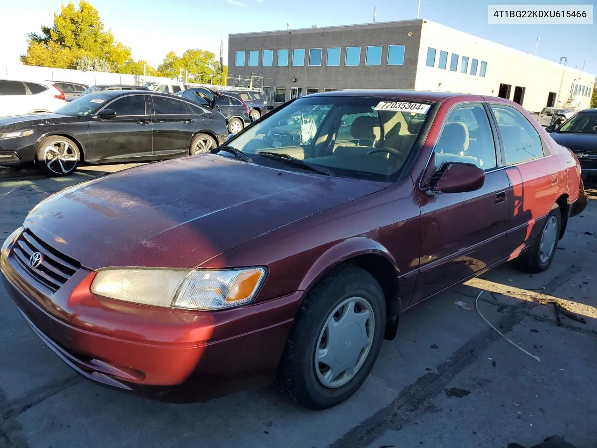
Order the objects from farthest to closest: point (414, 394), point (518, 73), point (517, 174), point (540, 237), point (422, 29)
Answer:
point (518, 73), point (422, 29), point (540, 237), point (517, 174), point (414, 394)

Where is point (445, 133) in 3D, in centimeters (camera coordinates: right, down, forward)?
(97, -60, 296)

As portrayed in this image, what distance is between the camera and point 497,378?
8.90 feet

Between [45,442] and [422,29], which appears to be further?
[422,29]

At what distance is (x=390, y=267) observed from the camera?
2.49 meters

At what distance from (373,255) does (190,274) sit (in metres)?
0.99

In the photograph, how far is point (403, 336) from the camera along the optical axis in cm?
316

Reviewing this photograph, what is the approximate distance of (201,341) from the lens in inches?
69.6

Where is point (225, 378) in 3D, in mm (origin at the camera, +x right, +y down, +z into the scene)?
(-306, 647, 1889)

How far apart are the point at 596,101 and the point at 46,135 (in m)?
78.9

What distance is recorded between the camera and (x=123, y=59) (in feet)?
181

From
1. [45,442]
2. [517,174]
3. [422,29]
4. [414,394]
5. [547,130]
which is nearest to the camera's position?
[45,442]

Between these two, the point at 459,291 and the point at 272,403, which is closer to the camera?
the point at 272,403

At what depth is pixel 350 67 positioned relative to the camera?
38.6 meters

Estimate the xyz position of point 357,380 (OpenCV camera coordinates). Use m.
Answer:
(0.32, 0.85, 2.44)

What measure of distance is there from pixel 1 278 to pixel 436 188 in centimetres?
346

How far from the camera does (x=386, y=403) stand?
2424 mm

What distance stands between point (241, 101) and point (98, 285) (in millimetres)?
15061

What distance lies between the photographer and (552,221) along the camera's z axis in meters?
4.35

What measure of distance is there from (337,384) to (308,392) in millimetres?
229

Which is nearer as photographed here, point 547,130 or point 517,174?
point 517,174

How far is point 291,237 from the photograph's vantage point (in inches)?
79.7

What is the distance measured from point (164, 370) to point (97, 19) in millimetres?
59478
